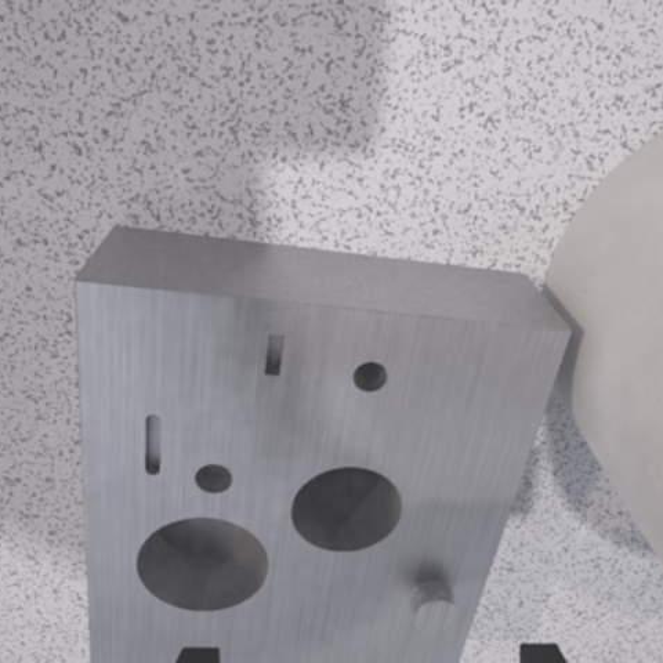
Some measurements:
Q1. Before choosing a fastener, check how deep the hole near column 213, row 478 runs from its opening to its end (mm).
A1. around 7 mm

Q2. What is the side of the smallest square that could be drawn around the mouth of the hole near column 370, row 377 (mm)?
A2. around 10 mm

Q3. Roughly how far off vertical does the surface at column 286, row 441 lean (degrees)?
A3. around 90 deg

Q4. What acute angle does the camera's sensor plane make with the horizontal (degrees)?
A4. around 28 deg

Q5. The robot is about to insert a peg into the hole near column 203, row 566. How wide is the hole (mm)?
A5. around 41 mm

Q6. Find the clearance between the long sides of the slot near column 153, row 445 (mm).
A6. around 4 mm

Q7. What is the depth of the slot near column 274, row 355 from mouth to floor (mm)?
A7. around 6 mm

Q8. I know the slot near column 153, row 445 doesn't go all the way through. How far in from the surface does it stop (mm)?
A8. around 4 mm

